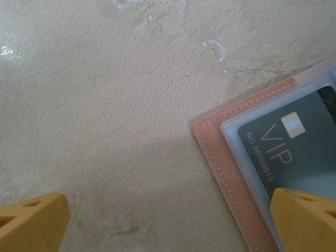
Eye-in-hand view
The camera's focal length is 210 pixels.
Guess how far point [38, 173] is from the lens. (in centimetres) Roughly 10.5 centimetres from the viewpoint.
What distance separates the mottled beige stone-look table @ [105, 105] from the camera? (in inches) It's 4.3 inches away.
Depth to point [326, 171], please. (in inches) Point [326, 171] sits about 3.8 inches away.
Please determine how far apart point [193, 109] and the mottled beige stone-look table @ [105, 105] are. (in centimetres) My estimate is 4.7 centimetres.
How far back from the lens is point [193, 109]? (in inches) 4.3 inches or so.
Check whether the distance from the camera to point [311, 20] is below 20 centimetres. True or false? True.
